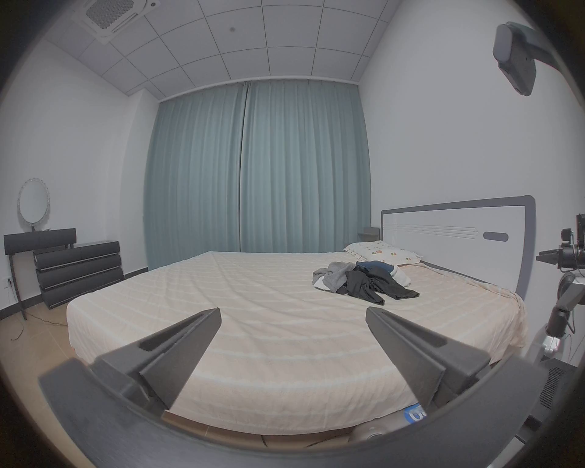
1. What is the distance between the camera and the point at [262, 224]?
75.8 inches
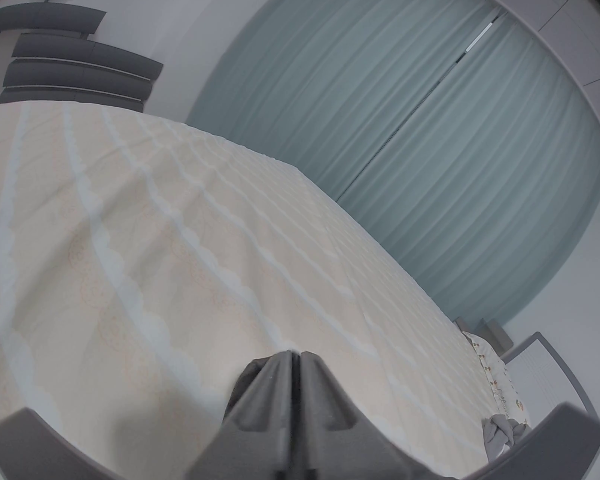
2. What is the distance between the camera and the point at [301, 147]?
51.4 inches
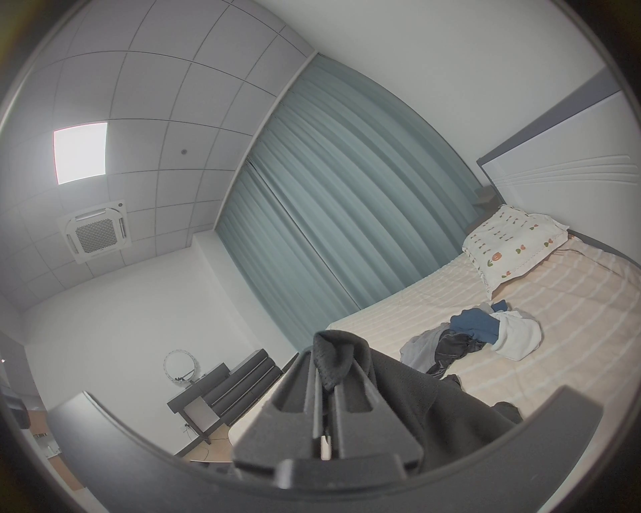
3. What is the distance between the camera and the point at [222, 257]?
114.9 inches
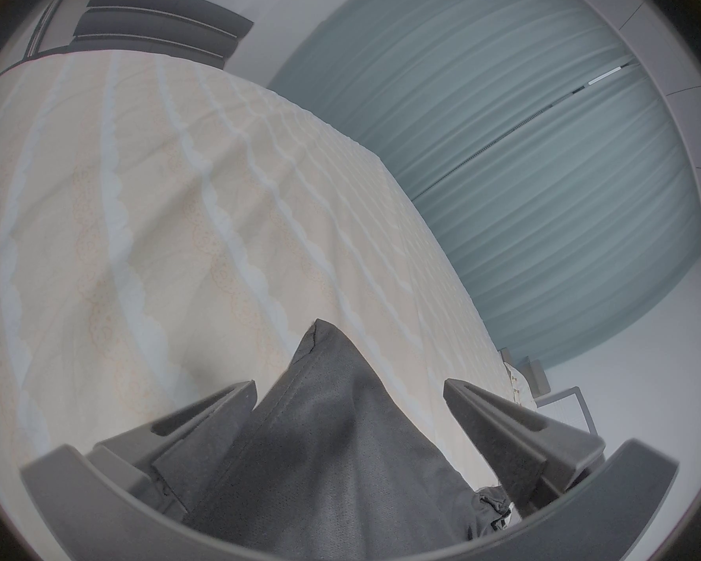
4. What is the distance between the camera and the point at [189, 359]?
3.2 inches
